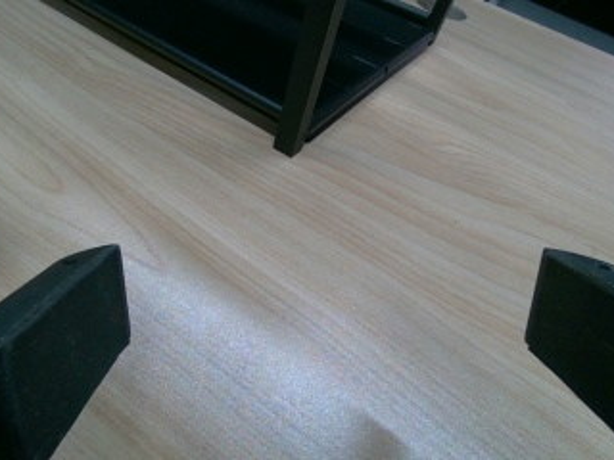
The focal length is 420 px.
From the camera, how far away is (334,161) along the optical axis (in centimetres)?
22.5

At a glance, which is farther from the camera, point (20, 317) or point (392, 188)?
point (392, 188)

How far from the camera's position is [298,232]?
0.600 feet

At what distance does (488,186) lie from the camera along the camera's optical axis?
246mm

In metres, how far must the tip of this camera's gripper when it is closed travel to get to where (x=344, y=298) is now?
0.058

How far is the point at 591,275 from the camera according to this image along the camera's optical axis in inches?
3.12

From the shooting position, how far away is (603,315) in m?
0.077

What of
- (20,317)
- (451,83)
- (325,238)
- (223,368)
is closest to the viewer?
(20,317)

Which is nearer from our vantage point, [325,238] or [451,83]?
[325,238]

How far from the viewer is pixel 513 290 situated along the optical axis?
0.193 m

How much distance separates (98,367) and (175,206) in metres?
0.105

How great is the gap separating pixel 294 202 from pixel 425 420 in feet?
0.344

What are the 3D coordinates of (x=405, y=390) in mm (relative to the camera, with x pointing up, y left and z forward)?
(-55, -34, 146)

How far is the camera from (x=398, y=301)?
6.75 inches

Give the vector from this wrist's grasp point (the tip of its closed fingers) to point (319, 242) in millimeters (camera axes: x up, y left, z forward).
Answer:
(1, -1, 70)

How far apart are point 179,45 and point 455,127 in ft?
0.608

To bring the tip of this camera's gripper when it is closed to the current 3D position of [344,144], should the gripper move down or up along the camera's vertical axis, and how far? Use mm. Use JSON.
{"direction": "up", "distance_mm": 55}

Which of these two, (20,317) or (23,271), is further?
(23,271)

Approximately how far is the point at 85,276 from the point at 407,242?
5.95 inches

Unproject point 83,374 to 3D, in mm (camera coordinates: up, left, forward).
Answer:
(-26, 40, 73)

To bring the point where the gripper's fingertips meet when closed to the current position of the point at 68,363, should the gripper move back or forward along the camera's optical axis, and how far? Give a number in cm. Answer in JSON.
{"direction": "back", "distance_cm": 4.5}

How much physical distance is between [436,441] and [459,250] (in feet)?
0.307

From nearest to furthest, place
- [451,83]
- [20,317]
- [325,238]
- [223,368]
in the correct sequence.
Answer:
[20,317], [223,368], [325,238], [451,83]

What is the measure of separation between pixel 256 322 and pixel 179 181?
7.7cm

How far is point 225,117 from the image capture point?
227 mm

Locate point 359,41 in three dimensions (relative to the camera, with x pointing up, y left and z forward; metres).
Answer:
(0.138, -0.038, 0.306)

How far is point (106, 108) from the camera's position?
0.679 feet
